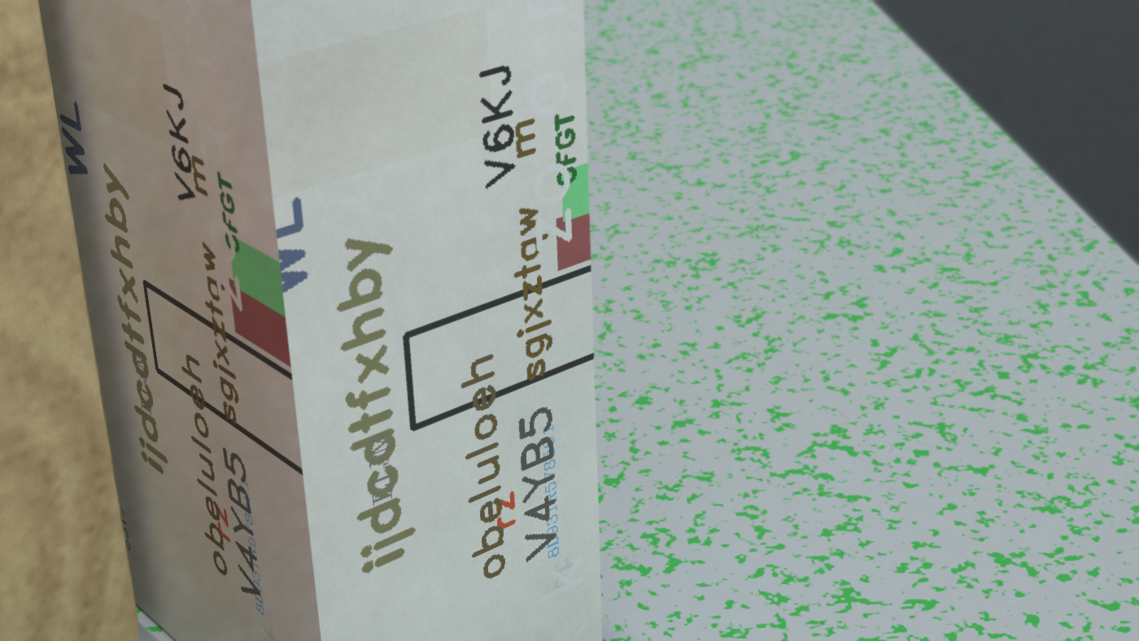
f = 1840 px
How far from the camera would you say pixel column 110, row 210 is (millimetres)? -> 355 mm.
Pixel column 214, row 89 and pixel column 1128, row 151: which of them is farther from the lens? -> Pixel column 1128, row 151.
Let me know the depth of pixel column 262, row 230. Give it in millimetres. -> 306 mm.
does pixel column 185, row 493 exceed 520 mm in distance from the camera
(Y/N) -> N.
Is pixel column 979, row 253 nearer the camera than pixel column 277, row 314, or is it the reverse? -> Pixel column 277, row 314.
